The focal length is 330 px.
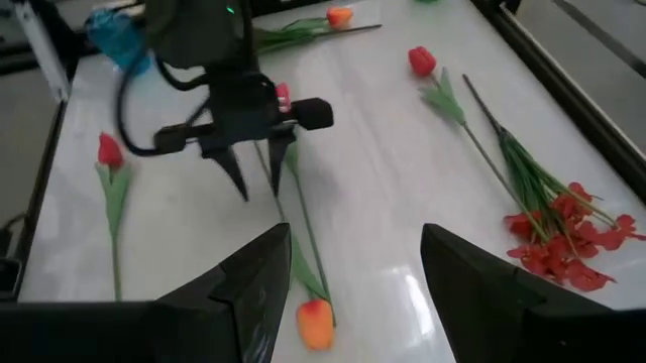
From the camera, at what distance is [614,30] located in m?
1.693

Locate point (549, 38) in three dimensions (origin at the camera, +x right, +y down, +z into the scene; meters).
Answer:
(1.195, -0.777, 1.720)

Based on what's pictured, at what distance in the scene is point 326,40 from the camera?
0.561m

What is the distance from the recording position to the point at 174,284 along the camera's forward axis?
363 millimetres

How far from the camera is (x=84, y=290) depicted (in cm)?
36.9

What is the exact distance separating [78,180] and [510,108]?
61.4 cm

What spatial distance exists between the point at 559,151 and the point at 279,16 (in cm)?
51.3

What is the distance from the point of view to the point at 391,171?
41.2 centimetres

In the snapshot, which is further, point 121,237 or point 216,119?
point 121,237

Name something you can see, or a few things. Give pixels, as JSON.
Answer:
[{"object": "pinkish-red tulip", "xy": [281, 96]}]

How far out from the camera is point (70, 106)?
53.5 centimetres

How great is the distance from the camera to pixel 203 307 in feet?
0.182

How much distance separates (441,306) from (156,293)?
36.0cm

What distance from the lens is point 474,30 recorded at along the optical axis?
539mm

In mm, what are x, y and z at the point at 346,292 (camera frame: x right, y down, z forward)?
(21, 115, 340)

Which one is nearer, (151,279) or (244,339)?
(244,339)

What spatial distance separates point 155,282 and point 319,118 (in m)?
0.261

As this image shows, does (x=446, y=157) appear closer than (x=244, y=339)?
No
